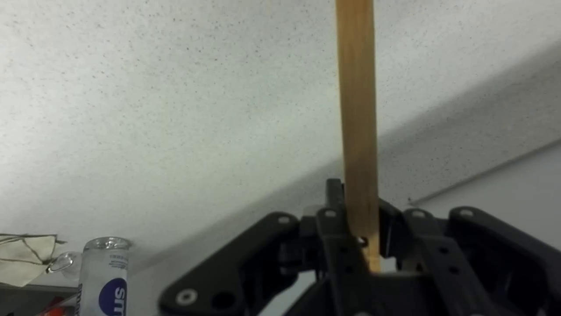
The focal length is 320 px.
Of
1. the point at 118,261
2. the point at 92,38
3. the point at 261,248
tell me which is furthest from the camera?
the point at 118,261

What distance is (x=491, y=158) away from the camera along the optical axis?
1.435 feet

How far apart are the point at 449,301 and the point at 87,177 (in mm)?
459

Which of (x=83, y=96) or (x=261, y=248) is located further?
(x=83, y=96)

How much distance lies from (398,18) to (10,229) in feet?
1.983

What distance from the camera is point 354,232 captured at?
13.1 centimetres

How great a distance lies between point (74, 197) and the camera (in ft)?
1.494

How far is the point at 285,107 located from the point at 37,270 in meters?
0.541

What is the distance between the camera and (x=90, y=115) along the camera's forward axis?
0.343 meters

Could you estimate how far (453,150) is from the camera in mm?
467

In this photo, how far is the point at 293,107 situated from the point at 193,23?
0.531ft

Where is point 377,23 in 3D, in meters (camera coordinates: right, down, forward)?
(0.097, -0.137, 0.327)

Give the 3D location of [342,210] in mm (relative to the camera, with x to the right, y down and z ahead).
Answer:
(25, 21, 132)

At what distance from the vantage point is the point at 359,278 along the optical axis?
8.5 cm

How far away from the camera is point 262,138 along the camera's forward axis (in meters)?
0.444

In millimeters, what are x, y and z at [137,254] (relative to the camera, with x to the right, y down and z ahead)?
(-291, 193, 649)

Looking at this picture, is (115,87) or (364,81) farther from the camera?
(115,87)

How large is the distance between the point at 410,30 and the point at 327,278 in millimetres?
331

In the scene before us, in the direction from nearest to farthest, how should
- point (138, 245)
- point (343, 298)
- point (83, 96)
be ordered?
point (343, 298) → point (83, 96) → point (138, 245)

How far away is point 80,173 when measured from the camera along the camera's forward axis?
416 mm

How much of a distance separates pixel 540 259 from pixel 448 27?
323 mm

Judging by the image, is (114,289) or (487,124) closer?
(487,124)

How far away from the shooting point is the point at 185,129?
39.3 centimetres
